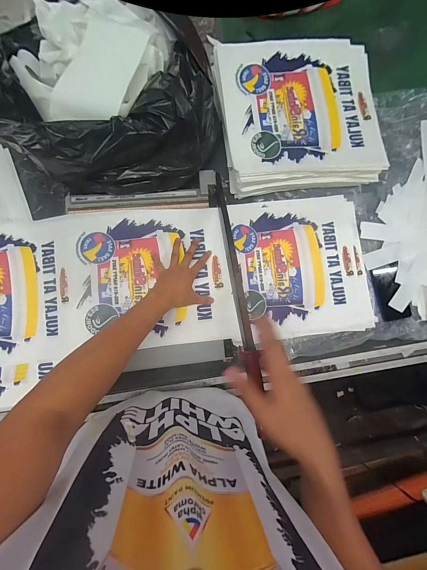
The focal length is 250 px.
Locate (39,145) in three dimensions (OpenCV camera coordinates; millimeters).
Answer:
(-293, -233, 421)

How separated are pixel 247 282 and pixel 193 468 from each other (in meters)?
0.42

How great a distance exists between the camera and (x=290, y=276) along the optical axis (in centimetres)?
65.0

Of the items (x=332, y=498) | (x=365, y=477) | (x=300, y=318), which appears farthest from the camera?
(x=365, y=477)

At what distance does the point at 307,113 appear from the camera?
2.071 feet

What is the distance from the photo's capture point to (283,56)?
2.074 feet

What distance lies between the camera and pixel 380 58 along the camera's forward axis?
78.7 cm

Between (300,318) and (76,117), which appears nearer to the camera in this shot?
(76,117)

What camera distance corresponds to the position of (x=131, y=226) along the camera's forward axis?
602mm

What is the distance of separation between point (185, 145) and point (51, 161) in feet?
0.82

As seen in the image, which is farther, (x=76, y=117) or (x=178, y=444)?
(x=76, y=117)

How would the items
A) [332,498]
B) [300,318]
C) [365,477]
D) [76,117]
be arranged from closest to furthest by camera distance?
1. [332,498]
2. [76,117]
3. [300,318]
4. [365,477]

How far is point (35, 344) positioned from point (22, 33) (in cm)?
67.7

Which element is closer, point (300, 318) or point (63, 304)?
point (63, 304)

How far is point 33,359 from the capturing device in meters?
0.57

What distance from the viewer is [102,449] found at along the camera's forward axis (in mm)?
301

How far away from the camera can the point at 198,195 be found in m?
0.62

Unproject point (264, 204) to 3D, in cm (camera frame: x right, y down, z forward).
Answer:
(13.4, -21.2, 66.1)

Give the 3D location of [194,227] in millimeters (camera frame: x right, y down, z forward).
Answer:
(-47, -142, 617)

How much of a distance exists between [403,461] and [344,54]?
1.80 meters

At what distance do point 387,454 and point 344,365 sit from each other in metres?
1.14

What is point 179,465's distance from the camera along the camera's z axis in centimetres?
27.7

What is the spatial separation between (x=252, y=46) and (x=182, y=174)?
383 mm
